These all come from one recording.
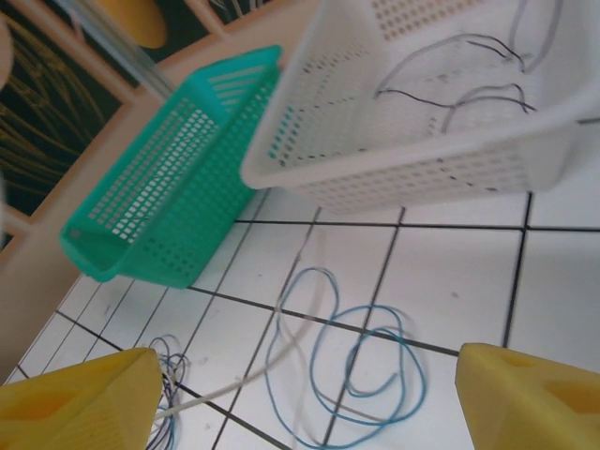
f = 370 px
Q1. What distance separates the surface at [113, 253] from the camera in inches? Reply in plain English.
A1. 21.0 inches from the camera.

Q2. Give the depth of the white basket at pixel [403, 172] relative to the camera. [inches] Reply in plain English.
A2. Looks like 10.4 inches.

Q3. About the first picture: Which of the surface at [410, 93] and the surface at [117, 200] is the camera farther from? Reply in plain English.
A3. I'd go with the surface at [117, 200].

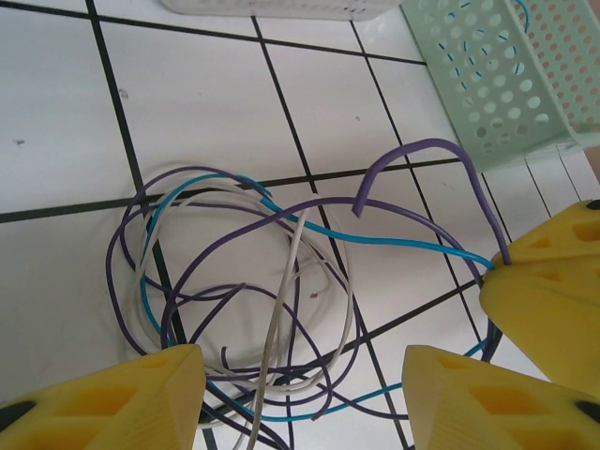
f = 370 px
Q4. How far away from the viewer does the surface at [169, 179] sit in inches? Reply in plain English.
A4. Around 7.1 inches.

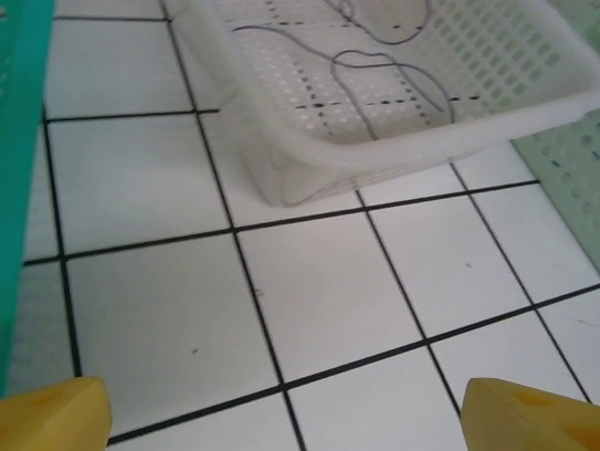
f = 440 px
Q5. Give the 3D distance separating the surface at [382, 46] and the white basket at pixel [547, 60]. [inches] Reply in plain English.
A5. Looks like 5.5 inches.

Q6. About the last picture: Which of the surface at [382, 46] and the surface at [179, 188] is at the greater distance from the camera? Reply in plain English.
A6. the surface at [382, 46]

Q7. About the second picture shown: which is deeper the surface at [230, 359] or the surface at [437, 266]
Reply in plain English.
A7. I think the surface at [437, 266].

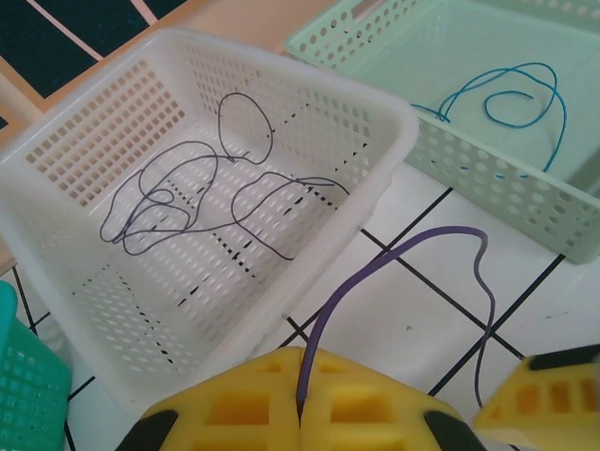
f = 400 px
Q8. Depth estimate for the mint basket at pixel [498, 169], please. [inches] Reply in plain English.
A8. Maybe 10.8 inches.

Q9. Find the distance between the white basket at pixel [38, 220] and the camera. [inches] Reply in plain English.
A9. 14.3 inches or so.

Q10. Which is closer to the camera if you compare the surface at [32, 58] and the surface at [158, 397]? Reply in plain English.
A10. That would be the surface at [158, 397].

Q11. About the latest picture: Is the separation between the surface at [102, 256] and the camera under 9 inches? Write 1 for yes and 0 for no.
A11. 0

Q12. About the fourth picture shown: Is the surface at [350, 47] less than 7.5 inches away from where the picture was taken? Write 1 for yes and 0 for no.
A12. 0

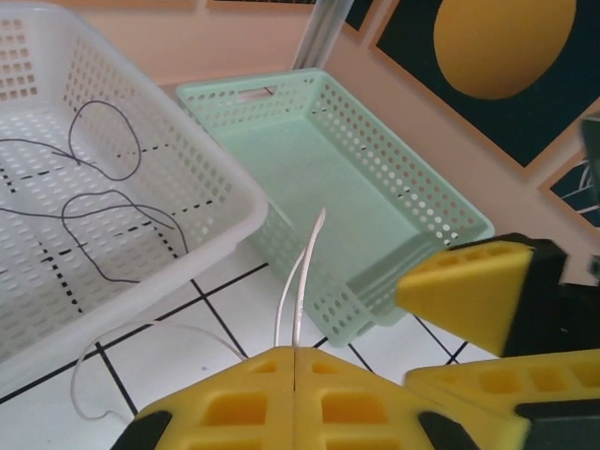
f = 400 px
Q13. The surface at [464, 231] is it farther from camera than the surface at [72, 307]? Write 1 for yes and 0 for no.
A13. 1

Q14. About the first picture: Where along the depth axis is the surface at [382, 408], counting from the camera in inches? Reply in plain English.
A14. Its depth is about 9.9 inches.

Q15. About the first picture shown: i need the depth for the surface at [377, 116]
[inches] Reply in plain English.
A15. Approximately 17.0 inches.

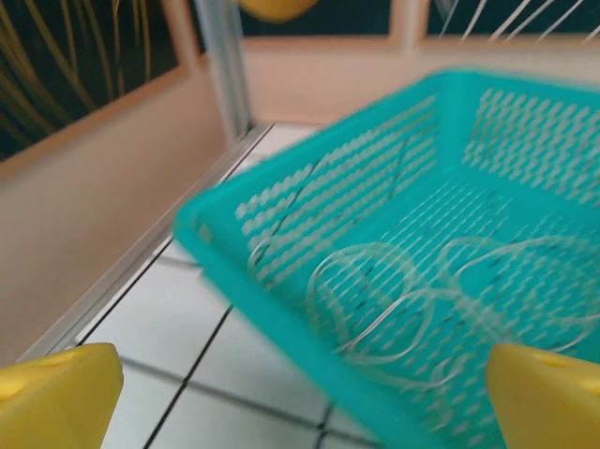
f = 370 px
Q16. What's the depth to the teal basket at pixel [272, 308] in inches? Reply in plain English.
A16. The camera is 6.4 inches from the teal basket at pixel [272, 308].

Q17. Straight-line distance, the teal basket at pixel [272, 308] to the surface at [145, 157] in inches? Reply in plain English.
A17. Estimated: 13.7 inches.

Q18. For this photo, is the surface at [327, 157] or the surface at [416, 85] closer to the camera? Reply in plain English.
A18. The surface at [327, 157] is the nearer one.

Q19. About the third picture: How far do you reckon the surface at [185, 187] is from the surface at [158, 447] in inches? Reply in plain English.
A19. 6.0 inches or so.

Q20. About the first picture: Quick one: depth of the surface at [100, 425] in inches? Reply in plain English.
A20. I'd estimate 2.7 inches.

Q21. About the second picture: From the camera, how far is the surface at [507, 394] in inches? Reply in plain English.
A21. I'd estimate 2.8 inches.

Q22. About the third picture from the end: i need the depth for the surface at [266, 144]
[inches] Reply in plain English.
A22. About 16.4 inches.

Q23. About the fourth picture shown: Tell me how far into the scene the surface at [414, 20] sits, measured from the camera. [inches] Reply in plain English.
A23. The camera is 19.0 inches from the surface at [414, 20].

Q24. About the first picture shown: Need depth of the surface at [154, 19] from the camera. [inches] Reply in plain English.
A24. Maybe 27.9 inches.

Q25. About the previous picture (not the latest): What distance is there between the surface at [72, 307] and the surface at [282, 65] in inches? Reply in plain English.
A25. Best guess: 22.6 inches.

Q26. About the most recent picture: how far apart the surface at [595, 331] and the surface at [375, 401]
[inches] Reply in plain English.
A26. The distance is about 8.3 inches.

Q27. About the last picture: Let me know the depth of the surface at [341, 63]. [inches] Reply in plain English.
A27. Somewhere near 20.3 inches.

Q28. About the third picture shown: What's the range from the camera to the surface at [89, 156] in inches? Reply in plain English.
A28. It's about 10.6 inches away.

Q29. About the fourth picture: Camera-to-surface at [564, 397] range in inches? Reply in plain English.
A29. 5.3 inches or so.

